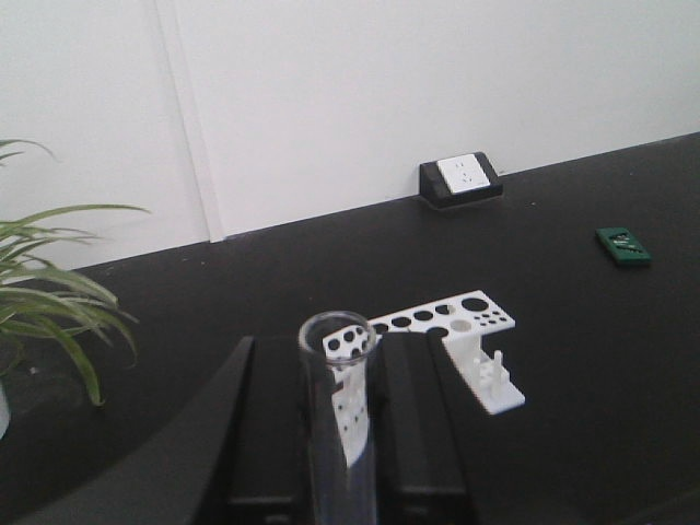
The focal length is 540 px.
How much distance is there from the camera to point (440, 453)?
8.4 cm

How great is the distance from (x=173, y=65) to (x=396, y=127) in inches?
16.86

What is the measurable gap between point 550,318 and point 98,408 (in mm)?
598

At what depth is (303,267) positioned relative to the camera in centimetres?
91.6

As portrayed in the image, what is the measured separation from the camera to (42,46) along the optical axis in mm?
811

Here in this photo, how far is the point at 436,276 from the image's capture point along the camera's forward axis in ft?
2.831

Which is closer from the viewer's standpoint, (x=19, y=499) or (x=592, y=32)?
(x=19, y=499)

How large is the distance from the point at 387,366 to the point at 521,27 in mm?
1098

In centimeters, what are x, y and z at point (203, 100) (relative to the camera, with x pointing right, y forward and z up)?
(-23.1, 92.1, 24.0)

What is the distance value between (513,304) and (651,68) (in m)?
0.769

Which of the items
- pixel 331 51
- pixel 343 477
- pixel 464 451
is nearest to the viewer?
pixel 464 451

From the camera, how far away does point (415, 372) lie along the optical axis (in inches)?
4.18

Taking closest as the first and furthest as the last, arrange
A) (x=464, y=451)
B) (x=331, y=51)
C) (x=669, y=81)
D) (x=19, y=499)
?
1. (x=464, y=451)
2. (x=19, y=499)
3. (x=331, y=51)
4. (x=669, y=81)

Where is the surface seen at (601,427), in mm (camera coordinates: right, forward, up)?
(277, 576, -198)

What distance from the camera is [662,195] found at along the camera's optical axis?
1050mm

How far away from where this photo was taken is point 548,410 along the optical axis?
23.72 inches

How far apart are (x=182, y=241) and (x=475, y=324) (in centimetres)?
62.2

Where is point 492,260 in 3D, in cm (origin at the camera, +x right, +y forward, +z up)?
(25.3, 89.0, -3.3)

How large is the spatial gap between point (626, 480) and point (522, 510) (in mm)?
552

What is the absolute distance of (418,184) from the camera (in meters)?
1.135

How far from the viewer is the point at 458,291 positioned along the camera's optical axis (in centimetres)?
82.0

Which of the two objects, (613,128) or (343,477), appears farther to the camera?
(613,128)
